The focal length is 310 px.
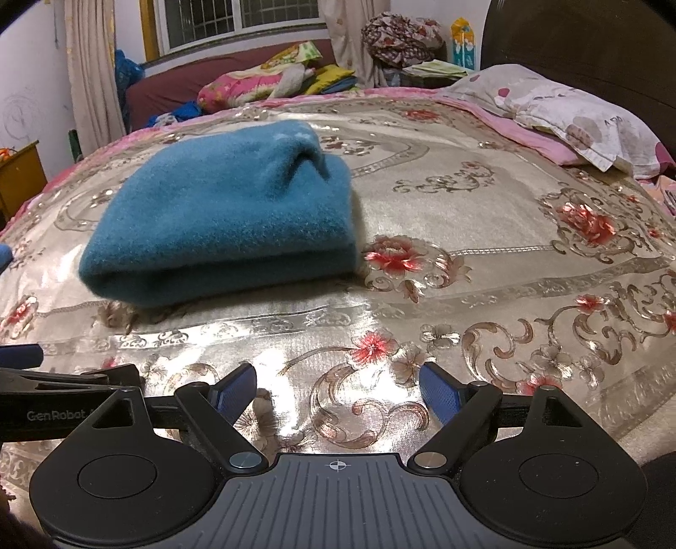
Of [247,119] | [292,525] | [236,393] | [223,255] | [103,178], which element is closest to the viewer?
[292,525]

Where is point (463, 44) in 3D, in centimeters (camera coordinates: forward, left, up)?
(130.9, -72.7, 143.6)

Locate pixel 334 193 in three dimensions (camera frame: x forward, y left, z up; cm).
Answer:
(21.2, 0.3, 6.8)

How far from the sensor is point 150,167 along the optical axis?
0.243m

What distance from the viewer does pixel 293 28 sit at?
5.420 ft

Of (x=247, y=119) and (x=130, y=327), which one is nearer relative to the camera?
(x=130, y=327)

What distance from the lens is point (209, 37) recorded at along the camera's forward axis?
1678 mm

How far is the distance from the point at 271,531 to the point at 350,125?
702 millimetres

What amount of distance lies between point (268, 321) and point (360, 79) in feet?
6.840

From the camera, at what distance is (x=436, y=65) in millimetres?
1323

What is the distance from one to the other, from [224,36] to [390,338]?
8.463 feet

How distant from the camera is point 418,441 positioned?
137mm

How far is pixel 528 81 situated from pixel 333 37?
1.655 metres

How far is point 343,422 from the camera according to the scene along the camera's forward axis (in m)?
0.147

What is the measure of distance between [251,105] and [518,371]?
4.313ft

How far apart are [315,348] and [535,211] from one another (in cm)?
29.0

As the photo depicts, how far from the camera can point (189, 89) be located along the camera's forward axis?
1705mm

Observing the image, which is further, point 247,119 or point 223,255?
point 247,119

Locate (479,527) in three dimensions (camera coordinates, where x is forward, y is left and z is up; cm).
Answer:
(3.6, -2.3, -3.8)

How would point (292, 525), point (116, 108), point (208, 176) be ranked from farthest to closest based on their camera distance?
point (116, 108) → point (208, 176) → point (292, 525)

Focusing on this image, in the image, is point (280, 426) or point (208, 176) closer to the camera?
point (280, 426)

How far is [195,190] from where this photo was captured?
0.720ft

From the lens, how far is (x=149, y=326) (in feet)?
0.658
